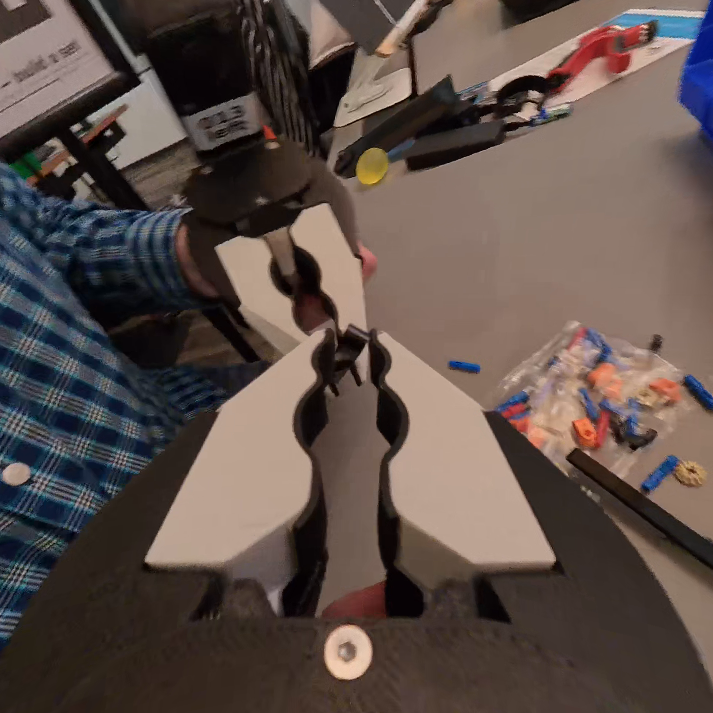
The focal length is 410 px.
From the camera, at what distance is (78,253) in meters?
0.36

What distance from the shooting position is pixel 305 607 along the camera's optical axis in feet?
0.75

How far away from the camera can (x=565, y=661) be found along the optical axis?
48 millimetres

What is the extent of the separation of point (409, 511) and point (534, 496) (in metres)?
0.02

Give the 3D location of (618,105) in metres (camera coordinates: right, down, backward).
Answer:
(0.305, -0.291, -0.490)

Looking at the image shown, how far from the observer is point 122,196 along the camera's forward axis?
617 millimetres

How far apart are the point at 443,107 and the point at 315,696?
2.317ft

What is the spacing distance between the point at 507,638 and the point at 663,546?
0.648ft

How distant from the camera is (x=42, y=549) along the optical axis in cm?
19.5

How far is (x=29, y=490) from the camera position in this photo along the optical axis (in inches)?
7.67

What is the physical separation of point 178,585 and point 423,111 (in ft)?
2.34

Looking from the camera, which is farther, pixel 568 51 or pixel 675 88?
pixel 568 51

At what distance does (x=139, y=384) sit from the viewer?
0.32 meters

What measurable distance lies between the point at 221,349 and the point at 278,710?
1850mm

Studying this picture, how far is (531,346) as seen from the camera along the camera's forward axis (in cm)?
29.7

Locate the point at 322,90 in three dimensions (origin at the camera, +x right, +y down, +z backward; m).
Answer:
(-0.163, -1.236, -1.957)

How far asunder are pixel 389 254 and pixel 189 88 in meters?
0.28

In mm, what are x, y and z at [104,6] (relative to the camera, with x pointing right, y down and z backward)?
(-1799, -2475, -2975)

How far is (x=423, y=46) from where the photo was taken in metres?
1.06
